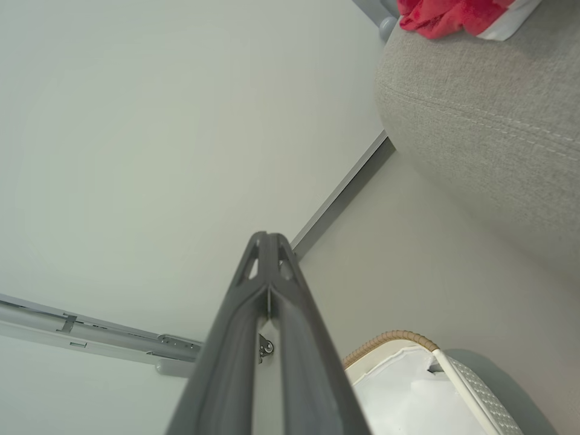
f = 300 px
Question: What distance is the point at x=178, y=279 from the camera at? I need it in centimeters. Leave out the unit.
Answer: 76.8

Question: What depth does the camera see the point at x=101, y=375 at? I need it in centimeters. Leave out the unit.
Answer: 63.6

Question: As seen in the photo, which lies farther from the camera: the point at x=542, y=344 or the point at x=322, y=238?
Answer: point at x=322, y=238

